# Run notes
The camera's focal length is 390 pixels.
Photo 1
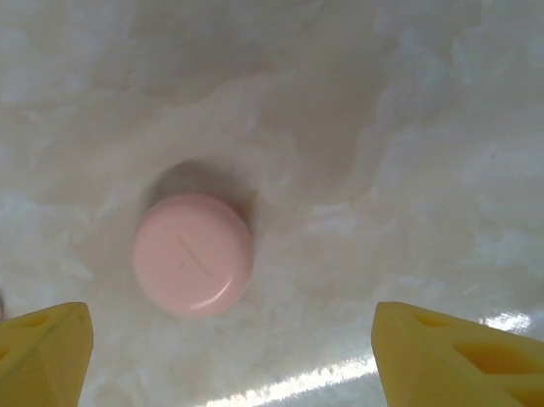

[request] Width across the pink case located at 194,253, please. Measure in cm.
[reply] 5 cm
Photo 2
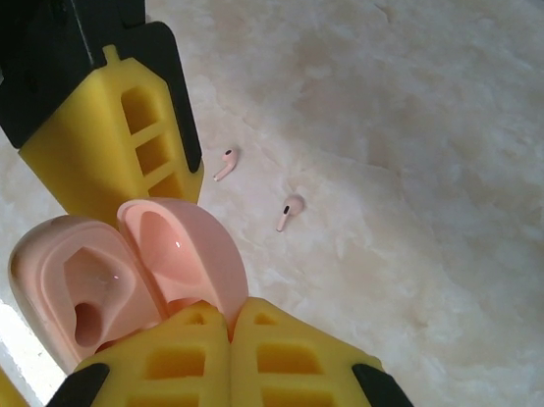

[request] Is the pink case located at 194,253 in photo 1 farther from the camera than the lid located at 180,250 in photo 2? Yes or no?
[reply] yes
